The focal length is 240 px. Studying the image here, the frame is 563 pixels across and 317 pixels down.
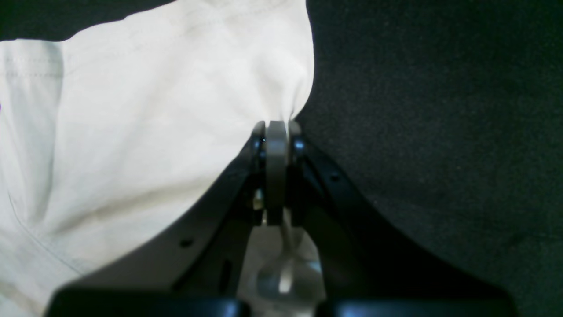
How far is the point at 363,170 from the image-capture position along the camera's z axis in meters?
0.120

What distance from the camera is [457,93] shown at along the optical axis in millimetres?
113

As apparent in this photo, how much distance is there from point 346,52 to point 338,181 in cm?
6.9

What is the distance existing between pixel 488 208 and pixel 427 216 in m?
0.029

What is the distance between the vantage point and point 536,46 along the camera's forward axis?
11.0cm

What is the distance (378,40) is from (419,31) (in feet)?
0.063

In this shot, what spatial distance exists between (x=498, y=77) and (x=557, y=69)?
28mm

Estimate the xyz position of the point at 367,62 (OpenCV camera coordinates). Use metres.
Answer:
(0.041, -0.046, 0.115)

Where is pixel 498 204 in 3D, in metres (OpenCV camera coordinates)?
(0.105, 0.022, 0.116)

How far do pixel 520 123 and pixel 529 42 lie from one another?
37mm

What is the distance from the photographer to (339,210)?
6.8 cm

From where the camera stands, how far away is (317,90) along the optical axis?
118mm

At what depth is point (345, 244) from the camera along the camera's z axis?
6.3cm

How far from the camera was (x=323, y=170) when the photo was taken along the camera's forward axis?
0.280 feet

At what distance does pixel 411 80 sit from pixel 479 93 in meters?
0.033

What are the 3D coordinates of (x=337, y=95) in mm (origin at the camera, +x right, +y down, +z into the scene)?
(27, -31, 118)

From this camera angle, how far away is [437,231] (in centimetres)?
12.0

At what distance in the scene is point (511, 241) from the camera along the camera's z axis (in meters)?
0.117
